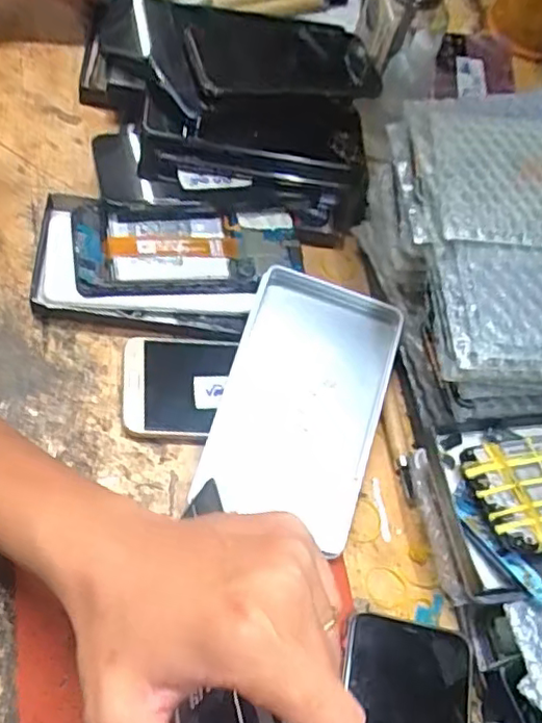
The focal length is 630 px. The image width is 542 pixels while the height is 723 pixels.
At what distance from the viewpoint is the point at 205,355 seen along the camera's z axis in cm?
43.9

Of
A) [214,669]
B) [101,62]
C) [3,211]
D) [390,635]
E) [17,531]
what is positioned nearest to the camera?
[214,669]

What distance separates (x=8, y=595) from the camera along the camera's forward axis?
32.3 cm

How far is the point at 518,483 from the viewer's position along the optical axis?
0.37m

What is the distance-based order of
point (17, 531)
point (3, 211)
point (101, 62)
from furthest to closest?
point (101, 62) > point (3, 211) > point (17, 531)

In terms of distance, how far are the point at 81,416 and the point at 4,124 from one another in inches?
9.71

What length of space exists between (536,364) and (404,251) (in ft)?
0.40

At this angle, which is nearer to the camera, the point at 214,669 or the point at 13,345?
the point at 214,669

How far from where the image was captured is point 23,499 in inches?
9.87

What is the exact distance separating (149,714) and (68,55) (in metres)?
0.51

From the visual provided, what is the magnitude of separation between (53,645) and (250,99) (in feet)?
1.27

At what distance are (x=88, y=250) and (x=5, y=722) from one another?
30.5 centimetres

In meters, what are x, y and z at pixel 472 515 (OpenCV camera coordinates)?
(0.112, 0.091, 0.366)

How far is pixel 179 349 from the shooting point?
43.8 centimetres

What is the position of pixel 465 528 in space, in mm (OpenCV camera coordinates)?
(109, 99, 368)

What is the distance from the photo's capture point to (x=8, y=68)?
52.7cm

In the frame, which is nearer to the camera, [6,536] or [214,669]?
[214,669]

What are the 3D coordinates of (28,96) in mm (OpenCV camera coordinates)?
(-190, -194, 521)

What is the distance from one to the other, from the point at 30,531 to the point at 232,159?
318mm

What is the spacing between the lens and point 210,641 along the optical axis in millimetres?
188

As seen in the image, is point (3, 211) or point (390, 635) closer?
point (390, 635)

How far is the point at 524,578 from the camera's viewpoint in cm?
34.5

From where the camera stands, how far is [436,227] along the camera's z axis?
15.67 inches
